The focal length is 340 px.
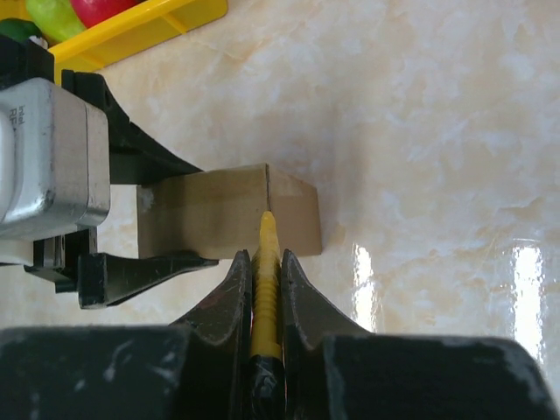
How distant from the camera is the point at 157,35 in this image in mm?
370

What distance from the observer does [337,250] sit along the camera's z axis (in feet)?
0.980

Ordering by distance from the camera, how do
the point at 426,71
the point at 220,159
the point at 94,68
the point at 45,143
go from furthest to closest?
the point at 94,68, the point at 220,159, the point at 426,71, the point at 45,143

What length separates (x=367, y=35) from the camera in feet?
0.977

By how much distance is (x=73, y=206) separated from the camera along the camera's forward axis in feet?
0.321

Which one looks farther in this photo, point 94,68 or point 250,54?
point 94,68

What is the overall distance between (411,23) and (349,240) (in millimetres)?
189

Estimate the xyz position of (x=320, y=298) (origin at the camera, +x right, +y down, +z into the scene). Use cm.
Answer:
(1.1, 2.4, 9.5)

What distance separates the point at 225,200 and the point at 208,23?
0.806 feet

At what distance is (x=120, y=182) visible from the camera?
24.2 centimetres

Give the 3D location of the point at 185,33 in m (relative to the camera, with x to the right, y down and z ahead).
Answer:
(-0.106, -0.199, 0.378)

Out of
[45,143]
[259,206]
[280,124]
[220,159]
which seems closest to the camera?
[45,143]

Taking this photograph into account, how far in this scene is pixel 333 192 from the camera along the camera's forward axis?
0.992 feet

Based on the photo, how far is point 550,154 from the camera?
24.1 cm

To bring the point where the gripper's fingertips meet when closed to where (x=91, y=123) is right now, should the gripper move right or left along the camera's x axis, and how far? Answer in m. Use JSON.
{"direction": "left", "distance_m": 0.056}

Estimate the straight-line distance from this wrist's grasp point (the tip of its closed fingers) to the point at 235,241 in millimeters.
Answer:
76

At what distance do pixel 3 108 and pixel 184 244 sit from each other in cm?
15.1

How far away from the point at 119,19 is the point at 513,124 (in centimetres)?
36.0

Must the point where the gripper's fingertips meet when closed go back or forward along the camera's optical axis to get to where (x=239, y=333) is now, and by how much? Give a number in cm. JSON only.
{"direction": "back", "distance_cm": 8.0}

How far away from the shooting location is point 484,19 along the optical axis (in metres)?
0.262

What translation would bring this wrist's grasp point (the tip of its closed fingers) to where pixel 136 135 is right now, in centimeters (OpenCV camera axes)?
(-8.1, -6.6, 5.3)

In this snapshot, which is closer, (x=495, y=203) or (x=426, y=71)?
(x=495, y=203)

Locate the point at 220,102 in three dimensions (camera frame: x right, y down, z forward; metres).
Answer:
(-0.061, -0.114, 0.355)

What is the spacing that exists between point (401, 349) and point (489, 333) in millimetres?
270

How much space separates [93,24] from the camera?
358 millimetres

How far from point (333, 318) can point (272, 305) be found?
17mm

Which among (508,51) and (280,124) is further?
(280,124)
